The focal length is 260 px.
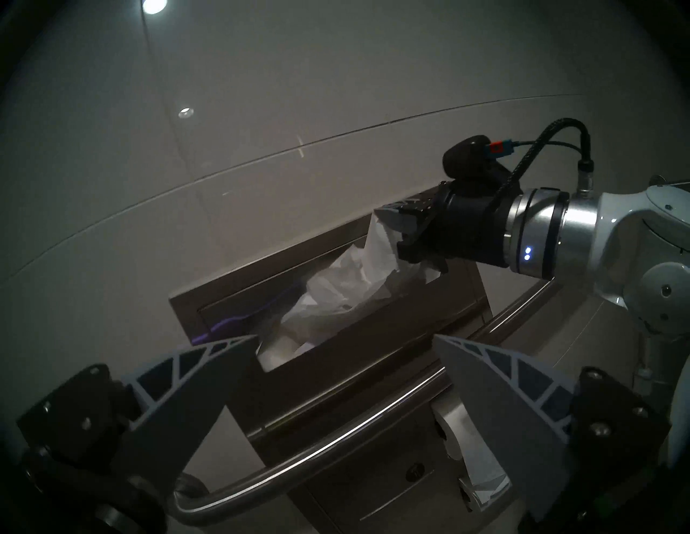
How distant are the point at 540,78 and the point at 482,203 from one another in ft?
2.211

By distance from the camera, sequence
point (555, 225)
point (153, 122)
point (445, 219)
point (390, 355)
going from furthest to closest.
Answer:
point (390, 355)
point (153, 122)
point (445, 219)
point (555, 225)

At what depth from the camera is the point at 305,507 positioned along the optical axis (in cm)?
33.4

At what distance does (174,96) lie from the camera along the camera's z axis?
291mm

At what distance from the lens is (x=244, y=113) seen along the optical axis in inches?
12.67

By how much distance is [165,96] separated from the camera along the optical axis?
287mm

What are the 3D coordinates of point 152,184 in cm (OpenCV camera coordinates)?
(-23.2, -10.1, 28.6)

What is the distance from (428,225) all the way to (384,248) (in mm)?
85

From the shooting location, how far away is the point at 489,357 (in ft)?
0.255

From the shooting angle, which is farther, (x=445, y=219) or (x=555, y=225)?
(x=445, y=219)

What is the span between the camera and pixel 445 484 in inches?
16.44

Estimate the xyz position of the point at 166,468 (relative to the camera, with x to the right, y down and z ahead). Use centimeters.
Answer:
(-4.7, 5.3, 5.6)

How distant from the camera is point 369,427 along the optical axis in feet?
1.009

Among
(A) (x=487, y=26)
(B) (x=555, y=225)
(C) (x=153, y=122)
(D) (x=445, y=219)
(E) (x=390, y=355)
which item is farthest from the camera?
(A) (x=487, y=26)

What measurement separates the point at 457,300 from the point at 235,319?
343 mm

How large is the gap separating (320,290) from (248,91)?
286mm

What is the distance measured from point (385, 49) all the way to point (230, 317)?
0.485 meters

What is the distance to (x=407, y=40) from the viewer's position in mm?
408

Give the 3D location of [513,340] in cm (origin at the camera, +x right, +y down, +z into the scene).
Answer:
(33.2, 14.3, 48.2)

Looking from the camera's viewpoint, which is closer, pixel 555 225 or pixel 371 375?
pixel 555 225

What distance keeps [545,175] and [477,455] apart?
0.589 meters

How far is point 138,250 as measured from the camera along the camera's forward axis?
0.924ft

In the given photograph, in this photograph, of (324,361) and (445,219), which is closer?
(445,219)
